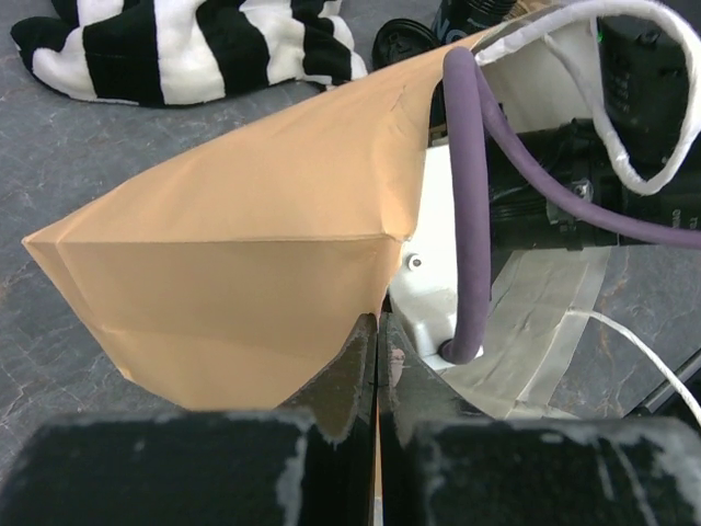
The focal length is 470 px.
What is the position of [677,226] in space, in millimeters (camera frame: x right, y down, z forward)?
(125, -14, 171)

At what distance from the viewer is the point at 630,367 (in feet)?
1.66

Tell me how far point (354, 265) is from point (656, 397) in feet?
1.68

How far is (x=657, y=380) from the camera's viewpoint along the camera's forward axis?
510 millimetres

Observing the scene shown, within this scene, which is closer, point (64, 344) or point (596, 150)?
point (596, 150)

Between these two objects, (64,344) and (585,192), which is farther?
(64,344)

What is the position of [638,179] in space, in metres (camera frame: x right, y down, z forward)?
(0.100, -0.029, 0.157)

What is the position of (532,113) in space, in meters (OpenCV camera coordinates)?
(0.077, -0.063, 0.195)

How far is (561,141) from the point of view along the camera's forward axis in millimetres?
191

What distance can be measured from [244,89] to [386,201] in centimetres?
40.1

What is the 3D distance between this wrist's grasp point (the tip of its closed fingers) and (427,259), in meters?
0.03

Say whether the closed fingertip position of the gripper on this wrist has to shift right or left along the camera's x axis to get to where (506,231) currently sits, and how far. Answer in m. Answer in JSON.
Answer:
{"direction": "right", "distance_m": 0.061}

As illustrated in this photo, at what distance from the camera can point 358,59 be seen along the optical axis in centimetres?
53.9

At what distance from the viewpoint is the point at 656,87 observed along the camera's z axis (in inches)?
5.04

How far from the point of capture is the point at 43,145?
41.0cm

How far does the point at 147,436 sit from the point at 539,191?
0.17 meters

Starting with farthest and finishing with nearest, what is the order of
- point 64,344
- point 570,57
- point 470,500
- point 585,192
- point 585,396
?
point 585,396, point 64,344, point 585,192, point 570,57, point 470,500

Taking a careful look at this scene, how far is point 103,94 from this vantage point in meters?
0.44

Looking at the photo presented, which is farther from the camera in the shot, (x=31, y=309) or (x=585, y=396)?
(x=585, y=396)

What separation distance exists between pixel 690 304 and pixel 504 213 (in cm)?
54.4

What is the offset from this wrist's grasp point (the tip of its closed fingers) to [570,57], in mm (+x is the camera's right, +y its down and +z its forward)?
(63, -87, 1)

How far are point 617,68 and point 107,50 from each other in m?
0.41

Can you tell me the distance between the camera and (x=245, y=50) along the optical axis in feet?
1.55

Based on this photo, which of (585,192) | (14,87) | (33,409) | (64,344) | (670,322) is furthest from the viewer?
(670,322)

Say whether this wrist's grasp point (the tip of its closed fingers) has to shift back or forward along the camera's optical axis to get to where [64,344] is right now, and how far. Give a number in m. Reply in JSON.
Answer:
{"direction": "forward", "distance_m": 0.200}

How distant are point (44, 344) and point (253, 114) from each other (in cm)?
28.3

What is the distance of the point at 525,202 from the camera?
19.7 centimetres
